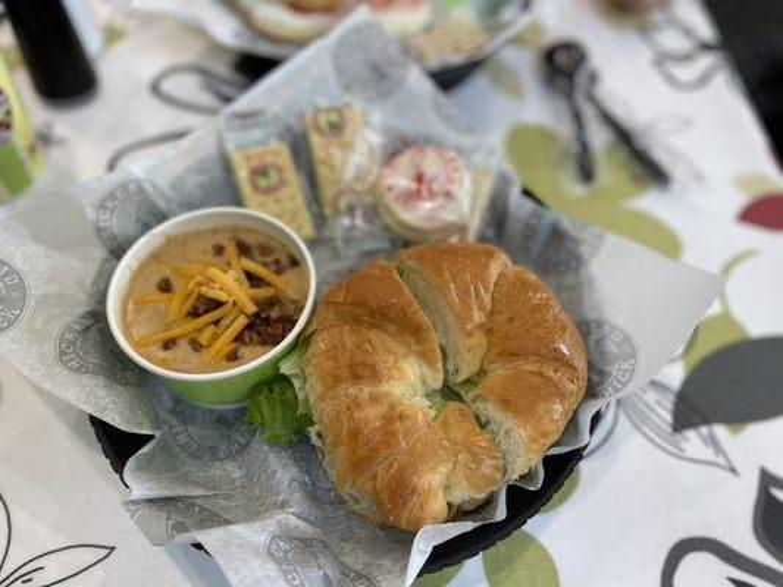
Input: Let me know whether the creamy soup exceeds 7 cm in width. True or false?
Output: true
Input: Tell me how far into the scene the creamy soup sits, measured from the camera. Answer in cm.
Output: 51.4
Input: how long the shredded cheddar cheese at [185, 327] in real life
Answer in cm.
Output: 4.7
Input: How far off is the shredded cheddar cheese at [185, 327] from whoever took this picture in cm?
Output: 50.9
